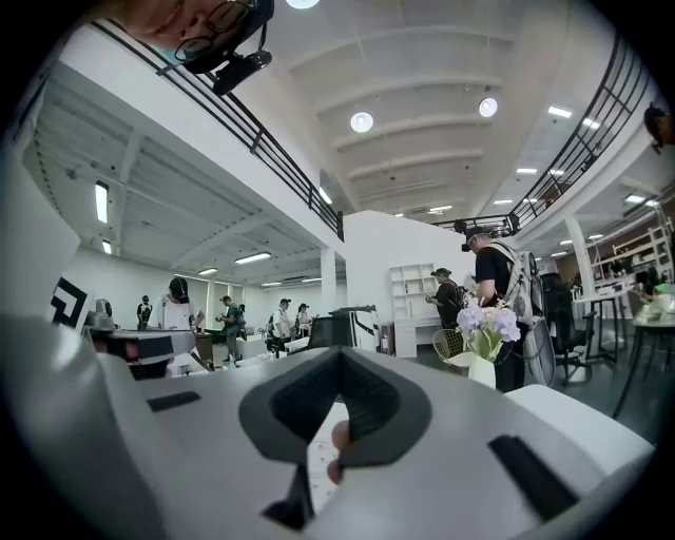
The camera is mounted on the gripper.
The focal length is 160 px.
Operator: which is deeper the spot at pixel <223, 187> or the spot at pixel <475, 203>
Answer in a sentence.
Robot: Of the spot at pixel <223, 187> and the spot at pixel <475, 203>, the one with the larger depth is the spot at pixel <475, 203>.
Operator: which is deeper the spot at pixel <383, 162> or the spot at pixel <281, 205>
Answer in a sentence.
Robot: Of the spot at pixel <383, 162> and the spot at pixel <281, 205>, the one with the larger depth is the spot at pixel <383, 162>.
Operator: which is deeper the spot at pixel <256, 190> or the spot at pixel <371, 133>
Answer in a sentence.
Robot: Of the spot at pixel <256, 190> and the spot at pixel <371, 133>, the one with the larger depth is the spot at pixel <371, 133>.
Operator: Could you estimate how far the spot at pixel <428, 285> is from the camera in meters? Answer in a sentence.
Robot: The spot at pixel <428, 285> sits 3.39 m from the camera.
